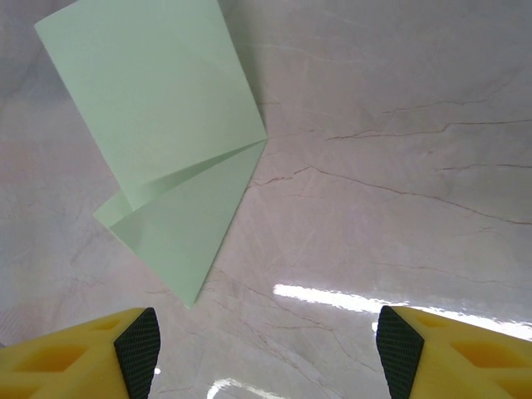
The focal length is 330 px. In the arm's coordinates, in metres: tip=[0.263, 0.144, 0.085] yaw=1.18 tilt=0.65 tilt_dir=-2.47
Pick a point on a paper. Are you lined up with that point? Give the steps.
Paper: pixel (150, 70)
Going straight down, the gripper lands at: (356, 251)
Error right in the image ≈ -0.097 m
Error up in the image ≈ 0.091 m
Image right, in the arm's axes = (cos(yaw), sin(yaw)) = (cos(1.18), sin(1.18)) = (0.381, 0.925)
Image up, in the arm's axes = (-sin(yaw), cos(yaw)) = (-0.925, 0.381)
Move = error right × image right + error up × image up = -0.097 × (0.381, 0.925) + 0.091 × (-0.925, 0.381) = (-0.121, -0.055) m
Goal = tip + move = (0.263, 0.144) + (-0.121, -0.055) = (0.142, 0.089) m
Length of the move = √((-0.121)² + (-0.055)²) = 0.133 m
Lined up (within 0.02 m)? 0.133 ≥ 0.02, so no
